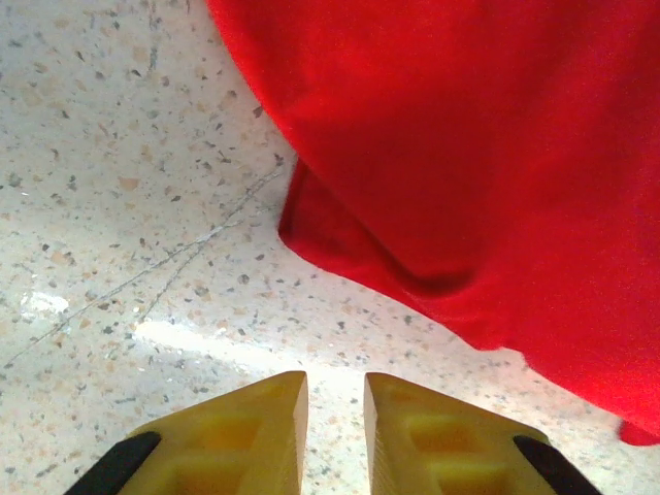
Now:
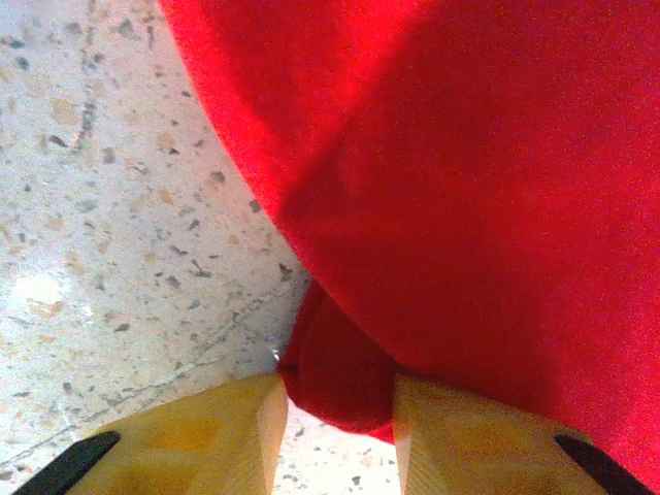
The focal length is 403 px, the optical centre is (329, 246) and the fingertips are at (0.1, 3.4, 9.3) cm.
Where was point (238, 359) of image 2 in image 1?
[252, 223]
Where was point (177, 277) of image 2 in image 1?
[210, 163]
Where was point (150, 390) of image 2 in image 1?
[194, 245]
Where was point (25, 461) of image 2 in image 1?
[116, 296]
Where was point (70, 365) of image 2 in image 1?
[144, 225]
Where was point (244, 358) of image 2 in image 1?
[256, 222]
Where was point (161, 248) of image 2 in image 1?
[199, 142]
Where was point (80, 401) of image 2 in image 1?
[150, 252]
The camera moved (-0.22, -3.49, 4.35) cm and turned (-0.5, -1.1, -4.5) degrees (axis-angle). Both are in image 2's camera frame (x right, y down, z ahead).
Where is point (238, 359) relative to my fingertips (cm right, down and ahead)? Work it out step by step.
Same point in image 1: (252, 223)
Lens distortion: small
Corrected for the turn = (252, 223) rotated by (0.5, 1.1, 4.5) degrees = (262, 214)
Shift in y = 214 − 359 = -145 px
Pixels from centre = 214 − 246 = -32 px
Depth = (focal length × move down − pixels from centre × move ahead) / shift = (403 × (-3.49) − (-32) × 4.35) / (-145) = (-1406.47 − (-139.2)) / (-145) = -1267.27 / (-145) = 8.7 cm
Right of the camera = (x − centre x) × depth / focal length = (238 − 329) × 8.7 / 403 = -2.0 cm
Down from the camera = (y − centre y) × depth / focal length = (359 − 246) × 8.7 / 403 = 2.4 cm
Offset = (right, down, depth) − fingertips = (-2.0, 2.4, 8.7) − (0.1, 3.4, 9.3) = (-2.1, -1.0, -0.6) cm
Would the fingertips close on that exact spot? maybe
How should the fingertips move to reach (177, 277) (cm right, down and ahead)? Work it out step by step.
Same point in image 1: (210, 163)
Lens distortion: small
Corrected for the turn = (210, 163) rotated by (0.5, 1.1, 4.5) degrees = (225, 151)
Shift in y = 151 − 277 = -126 px
Pixels from centre = 151 − 246 = -95 px
Depth = (focal length × move down − pixels from centre × move ahead) / shift = (403 × (-3.49) − (-95) × 4.35) / (-126) = (-1406.47 − (-413.25)) / (-126) = -993.22 / (-126) = 7.9 cm
Right of the camera = (x − centre x) × depth / focal length = (177 − 329) × 7.9 / 403 = -3.0 cm
Down from the camera = (y − centre y) × depth / focal length = (277 − 246) × 7.9 / 403 = 0.6 cm
Offset = (right, down, depth) − fingertips = (-3.0, 0.6, 7.9) − (0.1, 3.4, 9.3) = (-3.1, -2.8, -1.4) cm
Would the fingertips close on that exact spot? no
